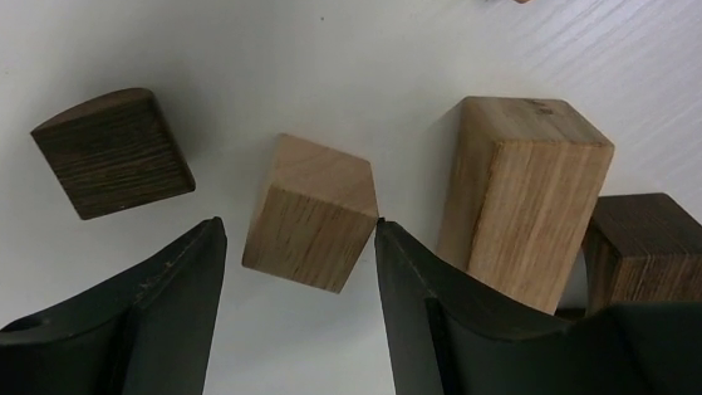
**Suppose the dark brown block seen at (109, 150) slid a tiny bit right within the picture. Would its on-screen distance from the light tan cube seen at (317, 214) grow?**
no

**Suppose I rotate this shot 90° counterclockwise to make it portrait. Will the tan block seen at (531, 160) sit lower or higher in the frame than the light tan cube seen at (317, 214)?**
higher

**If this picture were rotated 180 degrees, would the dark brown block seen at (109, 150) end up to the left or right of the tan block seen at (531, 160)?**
right

